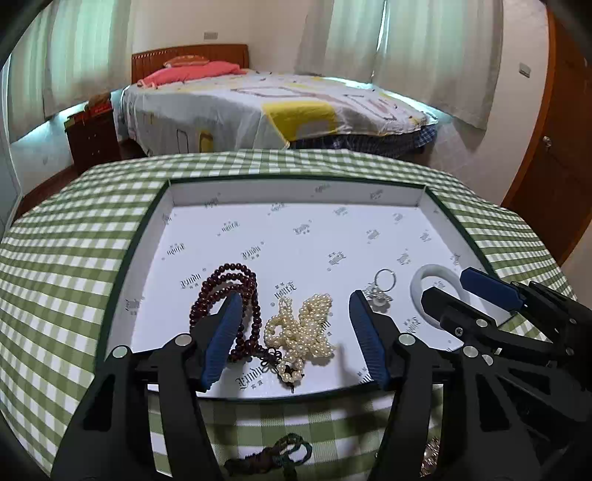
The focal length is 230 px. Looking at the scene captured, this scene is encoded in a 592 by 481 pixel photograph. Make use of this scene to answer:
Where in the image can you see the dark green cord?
(277,457)

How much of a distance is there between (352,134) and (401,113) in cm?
63.3

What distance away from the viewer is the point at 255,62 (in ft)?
6.554

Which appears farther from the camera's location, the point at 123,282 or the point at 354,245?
the point at 354,245

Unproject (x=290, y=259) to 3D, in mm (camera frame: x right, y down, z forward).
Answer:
(-5, 18, 198)

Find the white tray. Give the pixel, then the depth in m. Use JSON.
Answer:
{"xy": [148, 236], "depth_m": 0.173}

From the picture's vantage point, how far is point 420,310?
0.544 feet

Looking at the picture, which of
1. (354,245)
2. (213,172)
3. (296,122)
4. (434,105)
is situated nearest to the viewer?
(354,245)

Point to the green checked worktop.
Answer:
(55, 259)

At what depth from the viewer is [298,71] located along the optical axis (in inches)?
66.20

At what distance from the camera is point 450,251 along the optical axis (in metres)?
0.228

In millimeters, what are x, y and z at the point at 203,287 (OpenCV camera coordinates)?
(-68, 35, 154)

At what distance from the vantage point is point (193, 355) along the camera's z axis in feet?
0.225

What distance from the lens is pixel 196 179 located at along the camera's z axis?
224 millimetres

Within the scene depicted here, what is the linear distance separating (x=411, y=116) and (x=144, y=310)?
134.7cm

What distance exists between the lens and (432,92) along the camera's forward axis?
41.33 inches

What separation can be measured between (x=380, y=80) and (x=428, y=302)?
1.754m

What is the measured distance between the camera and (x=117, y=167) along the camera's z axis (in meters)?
0.360

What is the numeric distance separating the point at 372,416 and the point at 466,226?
305 mm

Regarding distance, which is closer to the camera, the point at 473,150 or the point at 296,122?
the point at 296,122
